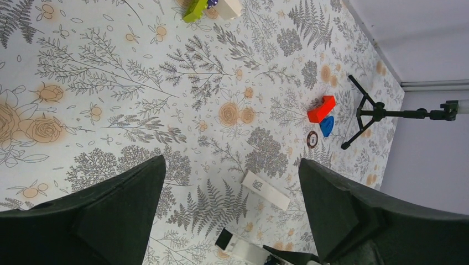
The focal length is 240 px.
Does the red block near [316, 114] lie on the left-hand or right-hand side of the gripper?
right
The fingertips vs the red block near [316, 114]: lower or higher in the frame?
lower
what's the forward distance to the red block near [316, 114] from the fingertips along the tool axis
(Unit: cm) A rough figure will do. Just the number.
28
